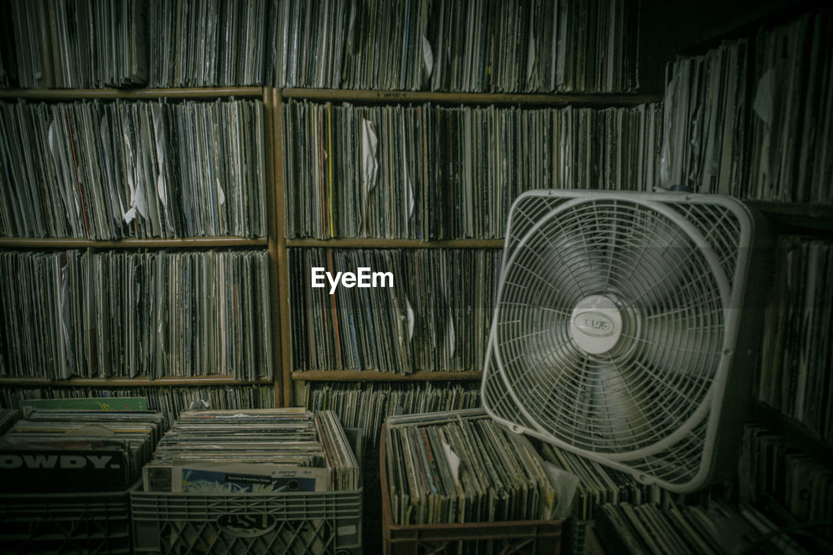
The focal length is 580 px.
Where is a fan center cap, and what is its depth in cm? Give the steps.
Position in the image: (595, 324)
Opposite edges: (595, 295), (595, 353)
Size in the image = 353 - 295 = 58 px
Actual size ~ 9.8 cm
Distance = focal length * actual size / size in the image = 580 * 9.8 / 58 = 98.0 cm
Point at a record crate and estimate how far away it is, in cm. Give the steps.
Position in the image: (250, 522)
Opposite edges: (133, 527), (360, 515)
Size in the image = sqrt((360 - 133)**2 + (527 - 515)**2) = 227 px
Actual size ~ 40.7 cm
Distance = focal length * actual size / size in the image = 580 * 40.7 / 227 = 104.0 cm
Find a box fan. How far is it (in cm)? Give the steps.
Position in the image: (627, 330)
Opposite edges: (592, 192), (667, 487)
Size in the image = sqrt((667 - 592)**2 + (487 - 192)**2) = 304 px
Actual size ~ 50.1 cm
Distance = focal length * actual size / size in the image = 580 * 50.1 / 304 = 95.6 cm
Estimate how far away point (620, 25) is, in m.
1.210
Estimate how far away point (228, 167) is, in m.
1.258
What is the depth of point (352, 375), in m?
1.333
